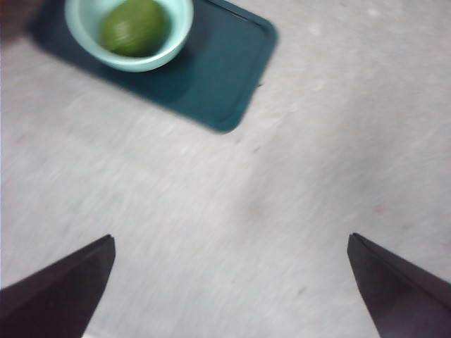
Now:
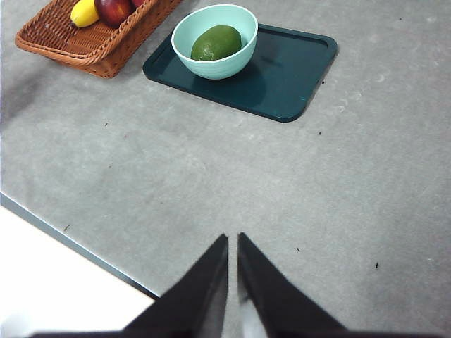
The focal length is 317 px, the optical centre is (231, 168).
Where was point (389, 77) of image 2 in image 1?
[326, 84]
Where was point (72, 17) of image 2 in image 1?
out of view
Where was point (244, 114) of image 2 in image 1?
[174, 118]
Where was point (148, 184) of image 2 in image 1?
[60, 211]
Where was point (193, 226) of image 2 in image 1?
[122, 262]
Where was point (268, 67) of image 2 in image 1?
[201, 55]
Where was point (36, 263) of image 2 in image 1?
out of view
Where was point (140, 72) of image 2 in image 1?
[25, 36]
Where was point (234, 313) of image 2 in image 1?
out of view
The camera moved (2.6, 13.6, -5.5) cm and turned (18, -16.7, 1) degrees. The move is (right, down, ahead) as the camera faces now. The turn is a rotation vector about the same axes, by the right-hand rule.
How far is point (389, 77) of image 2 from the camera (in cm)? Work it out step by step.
Match in image 1: (326, 84)
Lens distortion: small
With the camera's turn undone = (326, 84) rotated by (-18, 16.7, -1) degrees = (434, 179)
Parallax in y = 179 - 77 = 102 px
Pixels from centre = 179 - 168 = 11 px
Depth = (focal length × move down - pixels from centre × move ahead) / parallax = (317 × 13.6 - 11 × (-5.5)) / 102 = (4311.2 - (-60.5)) / 102 = 4371.7 / 102 = 42.9 cm
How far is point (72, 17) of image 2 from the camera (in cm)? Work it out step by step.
Match in image 1: out of view, so can't triangulate
Depth by eye ≈ 55.0 cm
